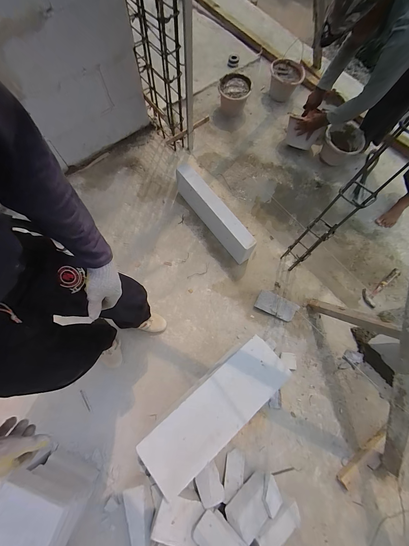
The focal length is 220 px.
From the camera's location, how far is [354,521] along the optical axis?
893 millimetres

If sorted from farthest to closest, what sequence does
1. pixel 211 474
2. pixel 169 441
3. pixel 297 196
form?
pixel 297 196, pixel 211 474, pixel 169 441

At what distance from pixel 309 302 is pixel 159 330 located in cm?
75.3

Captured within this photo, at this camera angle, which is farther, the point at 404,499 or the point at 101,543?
the point at 404,499

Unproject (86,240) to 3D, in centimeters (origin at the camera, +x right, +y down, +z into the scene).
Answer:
(-20.9, -5.8, 39.7)

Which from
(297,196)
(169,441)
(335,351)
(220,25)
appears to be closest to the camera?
(169,441)

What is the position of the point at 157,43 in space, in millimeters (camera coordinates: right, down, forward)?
(-231, -1134, 1108)

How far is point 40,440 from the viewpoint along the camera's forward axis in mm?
462

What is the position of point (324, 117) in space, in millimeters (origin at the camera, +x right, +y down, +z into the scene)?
(618, -796, 1149)

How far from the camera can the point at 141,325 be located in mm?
1031

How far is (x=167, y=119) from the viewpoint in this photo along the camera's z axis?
55.94 inches

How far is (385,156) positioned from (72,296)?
179.3cm

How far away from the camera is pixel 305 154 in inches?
54.50

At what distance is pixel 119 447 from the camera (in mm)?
911

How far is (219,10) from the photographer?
6.155 feet

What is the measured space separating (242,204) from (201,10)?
6.409 feet

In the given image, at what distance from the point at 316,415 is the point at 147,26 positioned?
1.971 meters

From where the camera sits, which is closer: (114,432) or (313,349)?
(114,432)

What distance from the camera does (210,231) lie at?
4.165 feet

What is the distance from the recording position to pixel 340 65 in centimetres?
107.1

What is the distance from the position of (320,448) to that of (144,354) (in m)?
0.872

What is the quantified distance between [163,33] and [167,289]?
47.32 inches

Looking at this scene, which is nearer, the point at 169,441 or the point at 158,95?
the point at 169,441
